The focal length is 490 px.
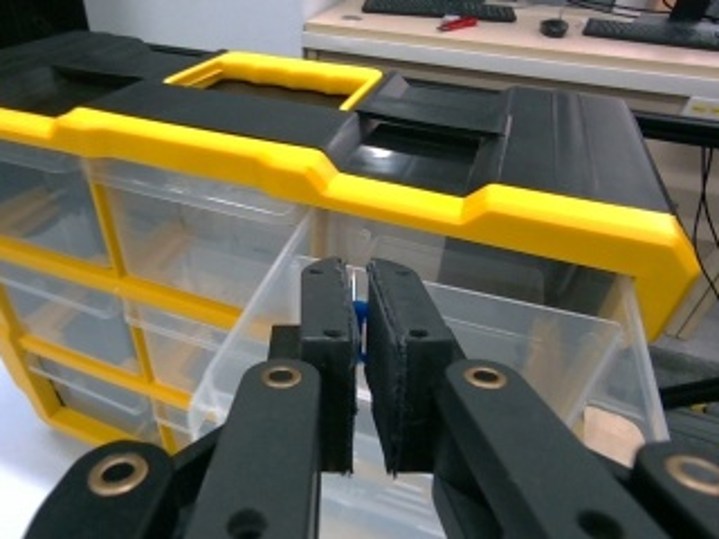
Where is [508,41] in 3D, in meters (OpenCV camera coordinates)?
(0.365, -0.563, 1.239)

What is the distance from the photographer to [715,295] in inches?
56.25

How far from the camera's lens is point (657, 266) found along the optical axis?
0.549 feet

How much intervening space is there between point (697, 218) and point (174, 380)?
1435 mm

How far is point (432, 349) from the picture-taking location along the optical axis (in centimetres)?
8.0

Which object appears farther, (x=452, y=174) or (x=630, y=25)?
(x=630, y=25)

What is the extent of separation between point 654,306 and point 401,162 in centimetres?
10.7

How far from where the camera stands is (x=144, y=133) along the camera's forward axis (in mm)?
205

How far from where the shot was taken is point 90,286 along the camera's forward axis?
0.929ft

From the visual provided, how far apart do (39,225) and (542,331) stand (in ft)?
0.92

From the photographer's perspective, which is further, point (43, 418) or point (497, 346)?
point (43, 418)

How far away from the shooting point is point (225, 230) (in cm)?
23.2

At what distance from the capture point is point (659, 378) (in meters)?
1.41

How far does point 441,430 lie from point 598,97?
0.26m

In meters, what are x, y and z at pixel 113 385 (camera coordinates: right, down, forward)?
(-0.181, 0.085, 0.343)

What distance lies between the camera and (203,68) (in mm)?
291

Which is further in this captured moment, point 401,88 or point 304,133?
point 401,88
